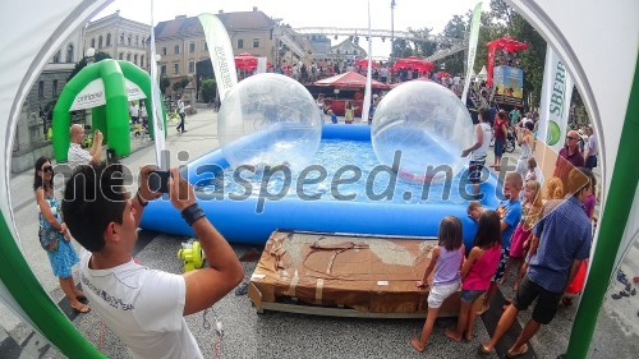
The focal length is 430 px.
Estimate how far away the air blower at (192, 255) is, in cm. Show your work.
Edge pixels: (188, 239), (198, 269)
True size ≈ 33.9 cm
Apparent size = √((198 − 188)² + (269 − 239)²) = 32 px
Distance from the camera = focal length × true size ÷ apparent size = 430 × 33.9 ÷ 32 = 455.5 cm
